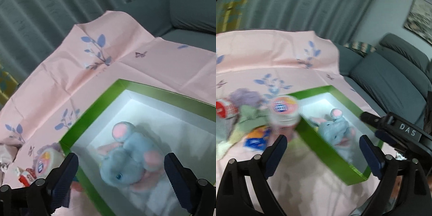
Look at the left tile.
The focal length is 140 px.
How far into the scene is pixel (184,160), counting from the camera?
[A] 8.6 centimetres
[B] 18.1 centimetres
B
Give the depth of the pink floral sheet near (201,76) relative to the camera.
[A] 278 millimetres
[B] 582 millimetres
A
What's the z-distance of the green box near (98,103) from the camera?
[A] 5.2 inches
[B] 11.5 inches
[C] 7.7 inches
B
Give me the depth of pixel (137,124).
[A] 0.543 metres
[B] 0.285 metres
B
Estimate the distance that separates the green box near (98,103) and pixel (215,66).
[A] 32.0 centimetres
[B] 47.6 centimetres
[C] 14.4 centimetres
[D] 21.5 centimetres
A
